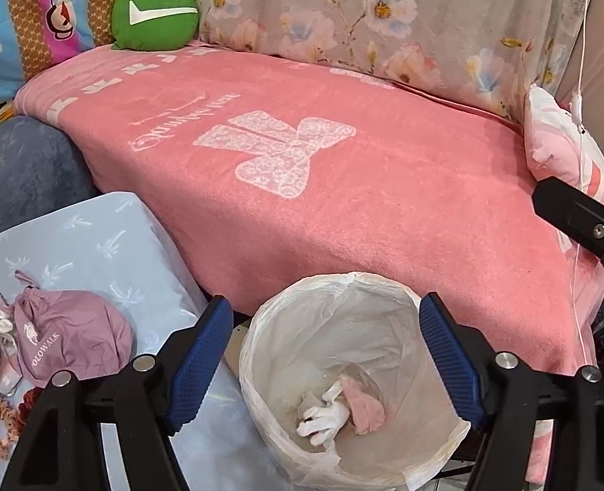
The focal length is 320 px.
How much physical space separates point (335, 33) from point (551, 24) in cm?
64.1

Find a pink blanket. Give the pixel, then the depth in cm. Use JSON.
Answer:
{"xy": [346, 197], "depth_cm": 44.6}

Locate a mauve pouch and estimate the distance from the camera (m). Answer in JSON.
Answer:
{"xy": [72, 337], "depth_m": 0.246}

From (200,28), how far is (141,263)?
1.049 meters

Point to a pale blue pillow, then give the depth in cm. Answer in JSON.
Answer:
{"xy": [77, 249], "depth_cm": 36.3}

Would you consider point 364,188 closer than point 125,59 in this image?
Yes

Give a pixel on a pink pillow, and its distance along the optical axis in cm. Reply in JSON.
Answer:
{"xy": [558, 140], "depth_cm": 44.0}

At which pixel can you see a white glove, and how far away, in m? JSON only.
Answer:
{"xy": [323, 417], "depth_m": 0.425}

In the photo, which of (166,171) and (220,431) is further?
(166,171)

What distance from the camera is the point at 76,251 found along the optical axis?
14.18 inches

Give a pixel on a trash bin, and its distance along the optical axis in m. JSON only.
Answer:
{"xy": [268, 332], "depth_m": 0.341}

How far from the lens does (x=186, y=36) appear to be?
945 millimetres

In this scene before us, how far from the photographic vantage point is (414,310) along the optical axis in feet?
1.212

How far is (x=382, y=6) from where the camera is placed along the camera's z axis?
67.2 centimetres

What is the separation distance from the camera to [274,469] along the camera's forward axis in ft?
0.756

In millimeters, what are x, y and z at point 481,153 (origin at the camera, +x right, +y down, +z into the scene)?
(392, -195, 595)

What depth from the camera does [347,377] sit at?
1.584ft

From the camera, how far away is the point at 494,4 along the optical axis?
0.527 m

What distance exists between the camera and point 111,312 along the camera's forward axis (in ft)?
0.949

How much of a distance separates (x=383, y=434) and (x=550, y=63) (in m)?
0.935

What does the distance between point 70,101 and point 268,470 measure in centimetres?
84.4

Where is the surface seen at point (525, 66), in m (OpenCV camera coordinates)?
(0.593, -0.467, 0.589)

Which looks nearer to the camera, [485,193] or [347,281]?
[347,281]
